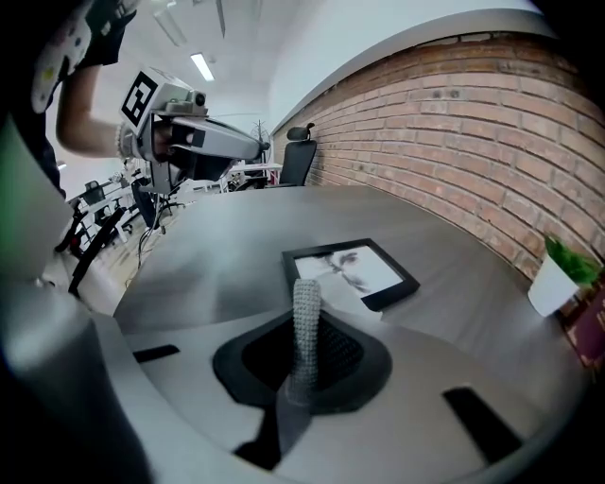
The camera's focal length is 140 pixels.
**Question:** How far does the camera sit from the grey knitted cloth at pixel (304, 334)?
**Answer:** Approximately 0.082 m.

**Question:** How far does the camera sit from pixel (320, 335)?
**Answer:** Approximately 0.083 m.

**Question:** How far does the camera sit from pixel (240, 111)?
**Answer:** Approximately 3.009 m.

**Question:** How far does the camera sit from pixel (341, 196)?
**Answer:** Approximately 0.508 m.

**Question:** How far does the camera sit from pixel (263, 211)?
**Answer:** Approximately 0.358 m.

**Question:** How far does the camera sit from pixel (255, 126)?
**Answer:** Approximately 3.341 m.

